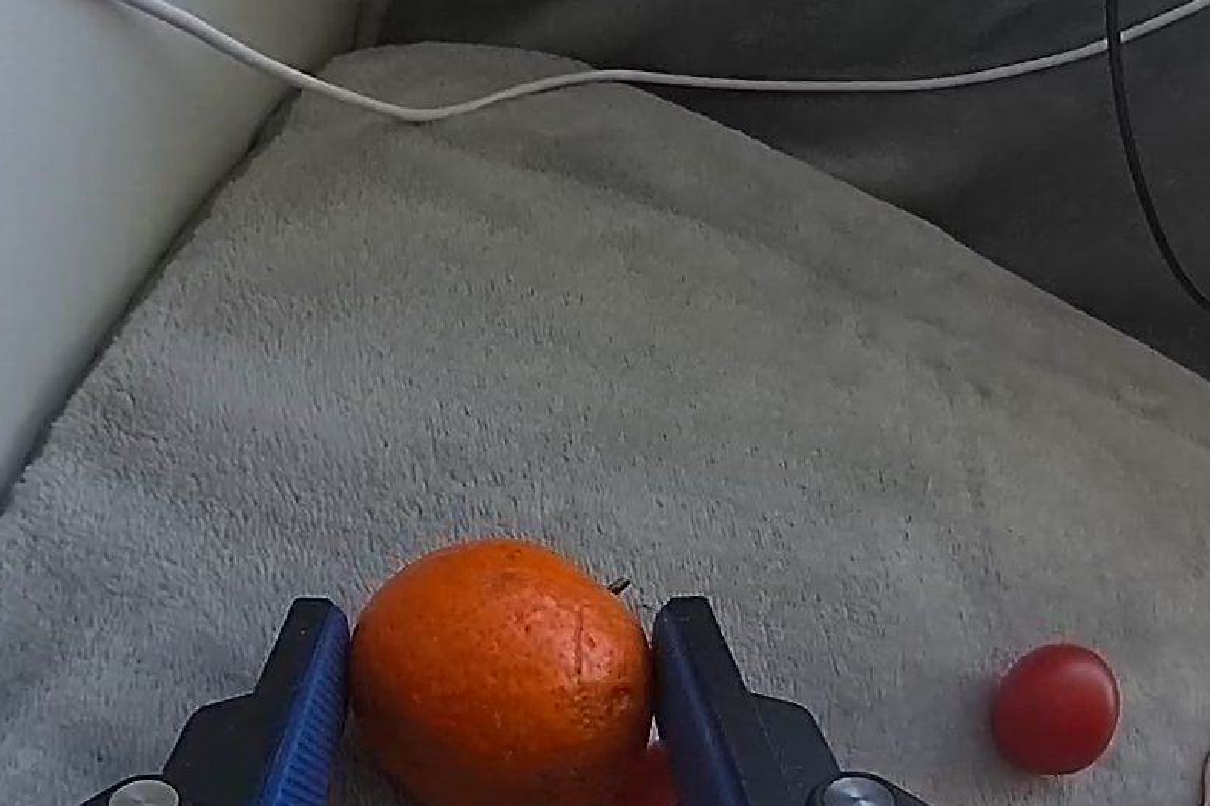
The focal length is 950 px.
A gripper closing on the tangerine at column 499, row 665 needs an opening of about 3.8 centimetres.
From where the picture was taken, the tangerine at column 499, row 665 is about 10.4 centimetres away.
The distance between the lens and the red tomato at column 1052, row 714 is 14.0 centimetres.
